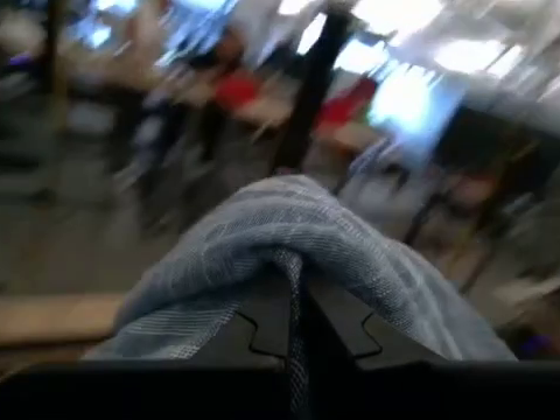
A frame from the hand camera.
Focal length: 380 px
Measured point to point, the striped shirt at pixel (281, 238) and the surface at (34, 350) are 27.3 in apart.
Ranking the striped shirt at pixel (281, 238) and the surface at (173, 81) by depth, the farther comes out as the surface at (173, 81).
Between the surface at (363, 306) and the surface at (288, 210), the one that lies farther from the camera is the surface at (288, 210).
